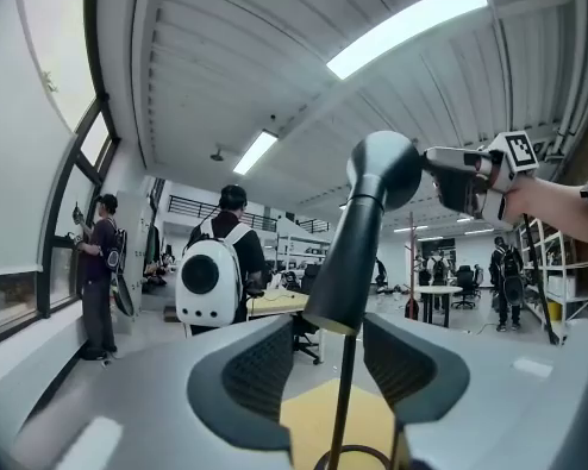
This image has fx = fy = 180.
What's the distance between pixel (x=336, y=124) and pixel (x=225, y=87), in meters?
1.378 meters
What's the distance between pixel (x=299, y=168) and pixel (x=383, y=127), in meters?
1.701 meters
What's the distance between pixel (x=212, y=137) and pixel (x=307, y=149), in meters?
1.472 meters
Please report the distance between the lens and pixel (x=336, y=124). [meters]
2.023 meters
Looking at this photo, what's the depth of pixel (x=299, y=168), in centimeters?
324.6 centimeters
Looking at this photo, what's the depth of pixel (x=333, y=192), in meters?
4.080 meters
